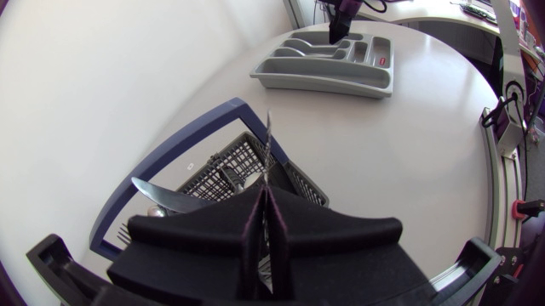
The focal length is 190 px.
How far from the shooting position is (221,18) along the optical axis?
720 mm

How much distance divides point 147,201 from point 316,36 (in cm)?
71.7

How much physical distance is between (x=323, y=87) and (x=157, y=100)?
0.541 m

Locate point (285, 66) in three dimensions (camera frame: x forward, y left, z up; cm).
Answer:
(51.2, -6.0, 20.2)

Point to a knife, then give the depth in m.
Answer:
[166, 197], 0.124 m

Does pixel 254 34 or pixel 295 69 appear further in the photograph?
pixel 254 34

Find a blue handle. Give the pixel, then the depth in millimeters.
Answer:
(184,145), 133 millimeters

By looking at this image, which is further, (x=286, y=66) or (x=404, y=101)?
(x=286, y=66)

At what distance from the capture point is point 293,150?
0.360 m

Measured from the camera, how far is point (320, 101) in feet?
1.370

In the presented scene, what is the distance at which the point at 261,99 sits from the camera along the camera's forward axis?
0.509 metres

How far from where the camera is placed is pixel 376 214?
0.745 ft

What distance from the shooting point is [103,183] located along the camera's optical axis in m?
0.464

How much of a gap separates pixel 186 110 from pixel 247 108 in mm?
568

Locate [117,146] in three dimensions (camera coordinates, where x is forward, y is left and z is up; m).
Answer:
(0.502, 0.481, -0.026)

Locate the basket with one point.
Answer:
[216,173]

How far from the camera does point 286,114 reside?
432mm

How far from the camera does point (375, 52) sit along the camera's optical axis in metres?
0.457

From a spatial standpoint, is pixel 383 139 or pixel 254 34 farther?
pixel 254 34

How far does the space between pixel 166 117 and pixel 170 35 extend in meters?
0.308
